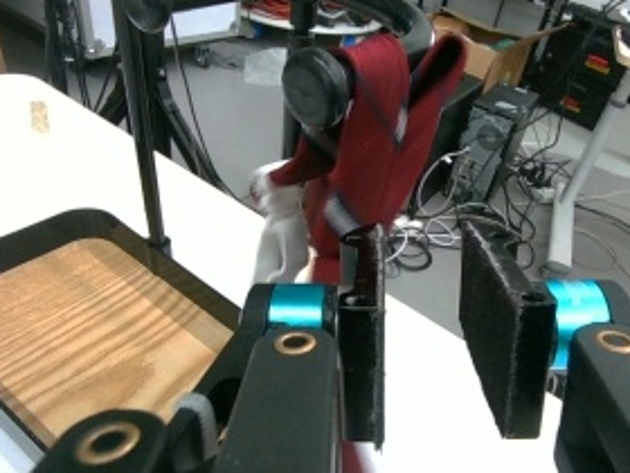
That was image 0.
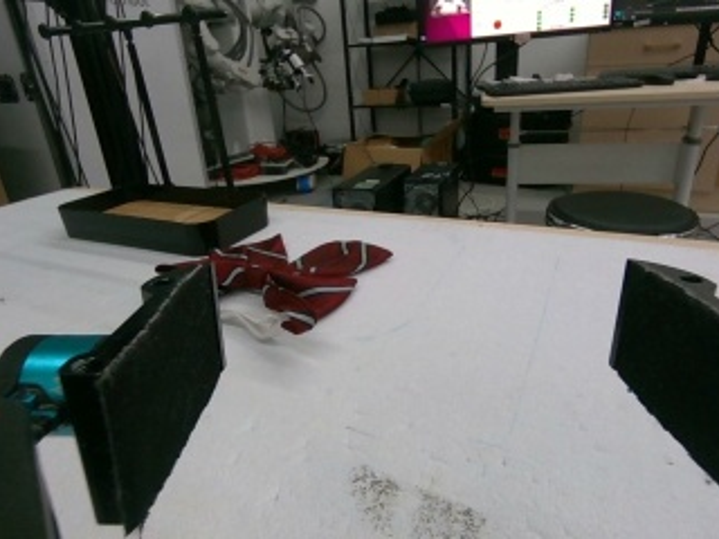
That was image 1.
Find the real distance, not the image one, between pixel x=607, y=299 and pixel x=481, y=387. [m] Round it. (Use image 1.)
0.1 m
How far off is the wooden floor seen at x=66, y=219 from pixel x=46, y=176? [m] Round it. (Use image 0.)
0.1 m
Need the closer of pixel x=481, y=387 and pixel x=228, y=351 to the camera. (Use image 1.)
pixel x=481, y=387
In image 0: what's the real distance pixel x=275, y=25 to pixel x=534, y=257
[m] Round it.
1.9 m
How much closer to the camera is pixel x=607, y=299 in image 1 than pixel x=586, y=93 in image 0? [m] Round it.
2.0 m
